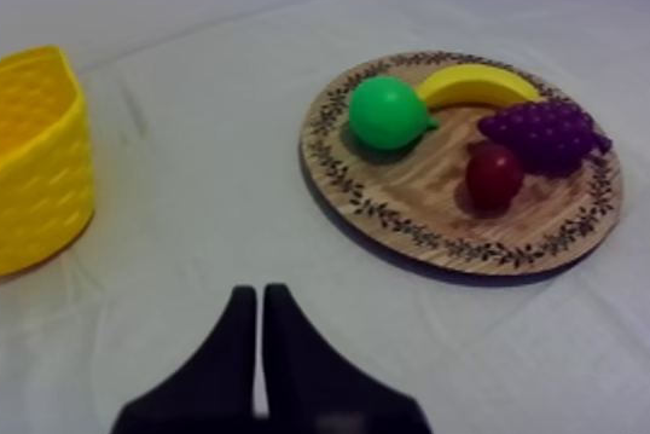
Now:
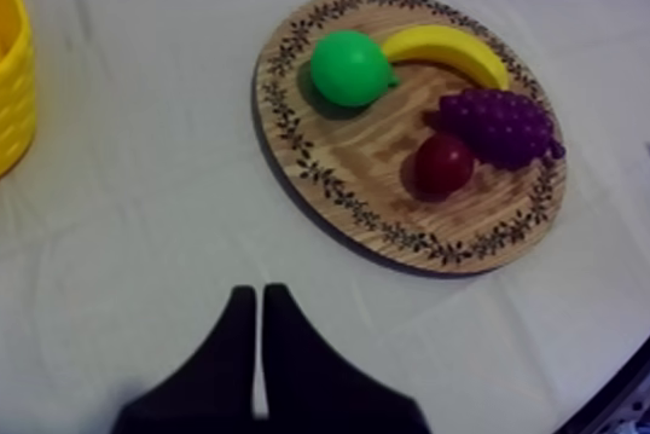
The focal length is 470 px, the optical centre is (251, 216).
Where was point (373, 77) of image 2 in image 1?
[410, 114]
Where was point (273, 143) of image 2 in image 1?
[324, 189]
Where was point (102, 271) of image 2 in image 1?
[161, 323]
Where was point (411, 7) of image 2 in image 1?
[437, 63]
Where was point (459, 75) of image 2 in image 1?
[494, 108]
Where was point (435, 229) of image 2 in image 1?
[500, 237]
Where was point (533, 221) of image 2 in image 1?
[599, 213]
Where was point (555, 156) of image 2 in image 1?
[603, 151]
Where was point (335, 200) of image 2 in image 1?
[393, 228]
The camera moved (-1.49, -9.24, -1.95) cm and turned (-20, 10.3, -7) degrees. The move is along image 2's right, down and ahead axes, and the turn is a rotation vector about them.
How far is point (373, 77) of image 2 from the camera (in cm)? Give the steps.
In image 1: (410, 114)
Lens distortion: too large to triangulate
Estimated depth ≈ 37.5 cm
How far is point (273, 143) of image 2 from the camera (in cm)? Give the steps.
In image 1: (324, 189)
Lens distortion: small
Corrected for the turn = (324, 189) rotated by (20, -10.3, 7) degrees = (254, 20)
Disparity in y = 20 − 143 = -123 px
Pixels from centre = 20 − 216 = -196 px
Depth = (focal length × move down − pixels from centre × move ahead) ÷ disparity = (470 × (-9.24) − (-196) × (-1.95)) ÷ (-123) = (-4342.8 − 382.2) ÷ (-123) = -4725 ÷ (-123) = 38.4 cm
